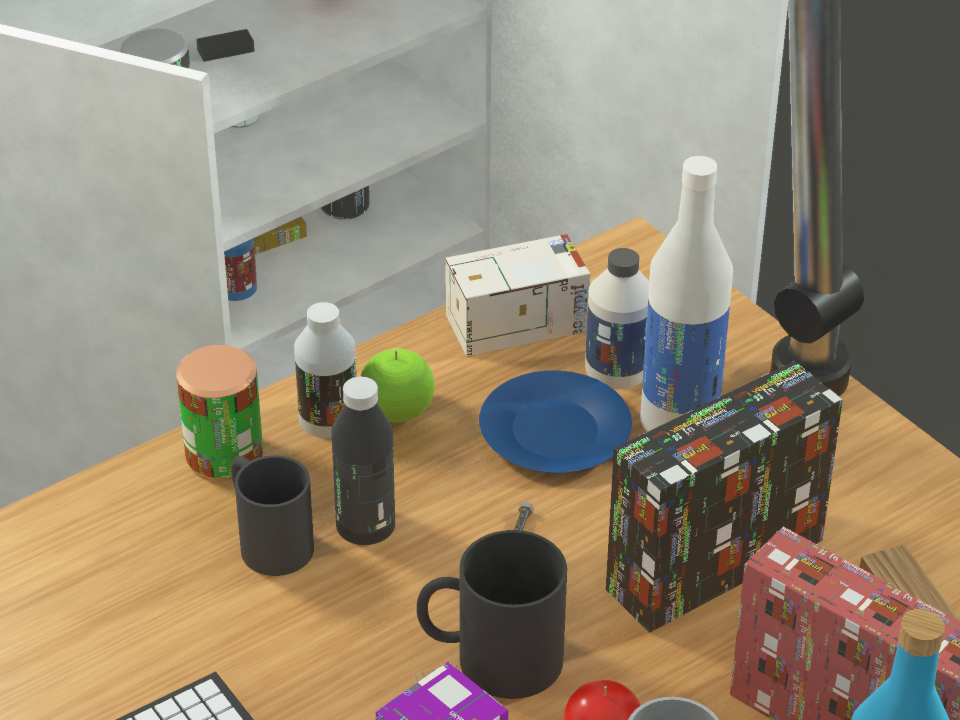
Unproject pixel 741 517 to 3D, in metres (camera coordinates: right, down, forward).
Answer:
(0.227, 0.137, 1.963)

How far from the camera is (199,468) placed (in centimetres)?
212.0

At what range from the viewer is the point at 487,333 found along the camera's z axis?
2.252m

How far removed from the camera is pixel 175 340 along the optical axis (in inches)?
95.73

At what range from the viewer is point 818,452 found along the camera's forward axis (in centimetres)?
197.9

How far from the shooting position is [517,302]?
88.14 inches

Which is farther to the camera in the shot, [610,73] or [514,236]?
[514,236]

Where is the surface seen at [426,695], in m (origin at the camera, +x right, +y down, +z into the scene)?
(-0.042, 0.261, 1.756)

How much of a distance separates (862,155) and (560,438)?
5.544 feet

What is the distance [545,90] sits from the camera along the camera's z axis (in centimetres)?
300.1

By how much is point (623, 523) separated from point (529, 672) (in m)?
0.153

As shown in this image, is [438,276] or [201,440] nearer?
[201,440]

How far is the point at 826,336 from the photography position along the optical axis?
2.173m

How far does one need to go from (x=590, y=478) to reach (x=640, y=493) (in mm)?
234

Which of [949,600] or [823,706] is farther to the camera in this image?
[949,600]

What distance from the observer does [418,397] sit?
215.1 centimetres

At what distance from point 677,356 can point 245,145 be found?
1126mm

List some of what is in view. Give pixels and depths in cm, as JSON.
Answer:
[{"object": "bottle", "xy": [322, 369], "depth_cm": 211.4}, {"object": "box", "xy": [517, 294], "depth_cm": 223.2}]
